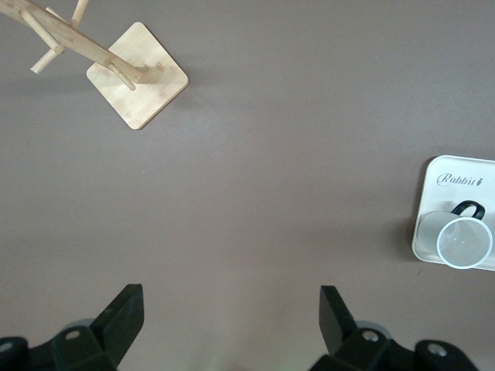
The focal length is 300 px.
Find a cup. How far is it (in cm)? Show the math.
Pixel: (454, 239)
Endpoints: (444, 211), (461, 268)
Size in the image = sqrt((461 - 444)^2 + (268 - 211)^2) = 59 px
Physical size: about 10.9 cm
Distance = focal length * physical size / size in the image = 300 * 10.9 / 59 = 55.4 cm
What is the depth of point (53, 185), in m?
0.668
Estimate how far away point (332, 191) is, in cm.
62.6
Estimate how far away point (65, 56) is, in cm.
63.4
